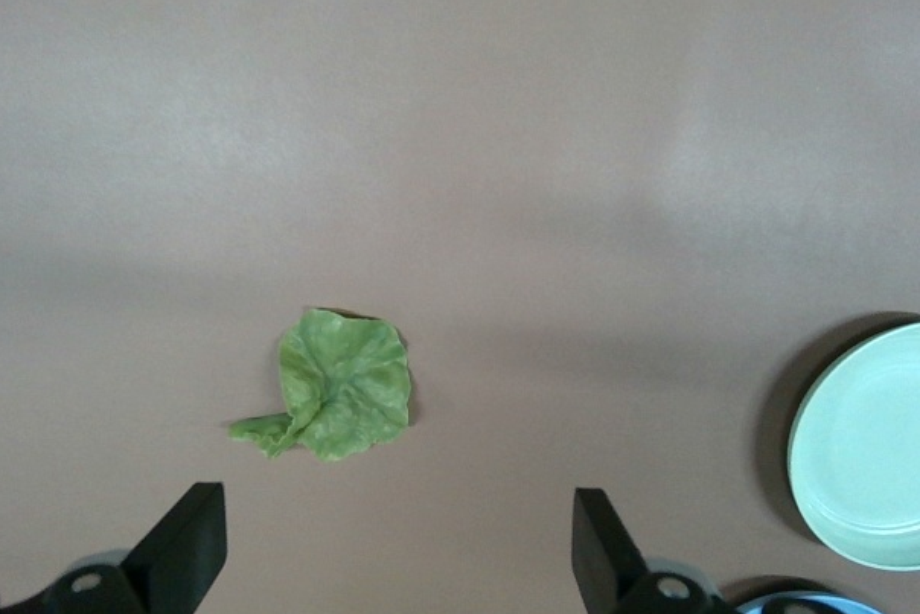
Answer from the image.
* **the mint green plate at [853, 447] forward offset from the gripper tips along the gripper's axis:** 28 centimetres
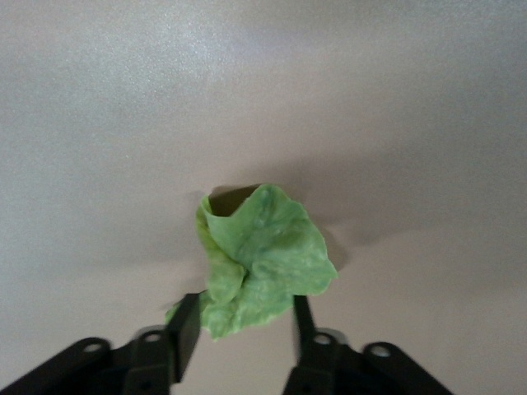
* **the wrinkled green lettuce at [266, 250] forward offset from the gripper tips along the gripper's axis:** 3 centimetres
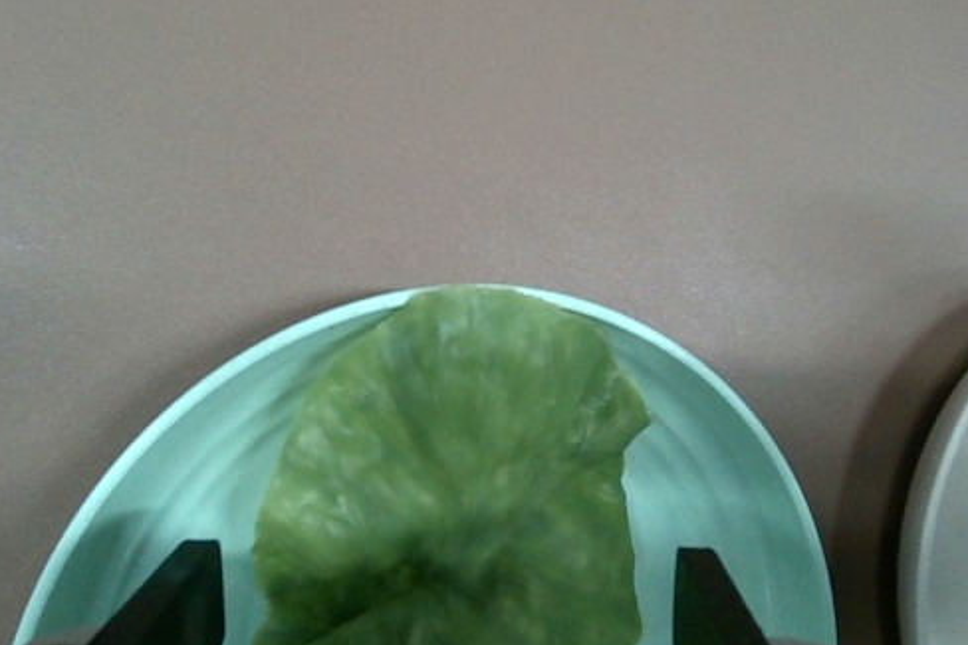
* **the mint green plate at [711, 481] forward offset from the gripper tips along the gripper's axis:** 5 centimetres
